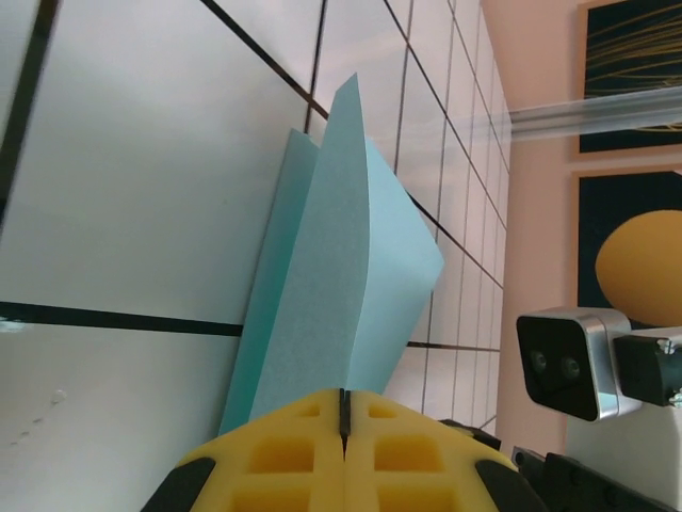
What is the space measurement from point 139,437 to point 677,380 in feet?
0.600

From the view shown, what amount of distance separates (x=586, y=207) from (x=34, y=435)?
0.777m

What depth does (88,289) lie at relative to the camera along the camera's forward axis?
101 mm

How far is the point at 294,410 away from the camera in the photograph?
0.081 metres

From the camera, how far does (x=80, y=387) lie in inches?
3.91

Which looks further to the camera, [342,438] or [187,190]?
[187,190]

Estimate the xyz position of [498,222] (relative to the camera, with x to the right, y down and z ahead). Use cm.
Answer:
(23.8, -5.4, 62.9)

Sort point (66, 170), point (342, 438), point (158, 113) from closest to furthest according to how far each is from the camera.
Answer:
point (342, 438), point (66, 170), point (158, 113)

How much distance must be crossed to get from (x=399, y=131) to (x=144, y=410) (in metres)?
0.222

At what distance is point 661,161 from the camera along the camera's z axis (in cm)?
65.7

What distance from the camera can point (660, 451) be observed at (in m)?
0.150

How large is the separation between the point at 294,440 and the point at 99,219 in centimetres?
7.2

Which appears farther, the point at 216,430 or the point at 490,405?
the point at 490,405

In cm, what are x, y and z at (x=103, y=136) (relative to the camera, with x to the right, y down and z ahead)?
(-5.8, -3.0, 10.3)

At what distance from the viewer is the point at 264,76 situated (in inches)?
6.13

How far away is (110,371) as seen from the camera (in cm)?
10.6

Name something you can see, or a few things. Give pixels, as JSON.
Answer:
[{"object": "paper plane", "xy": [341, 268]}]

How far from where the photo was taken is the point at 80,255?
9.9 cm
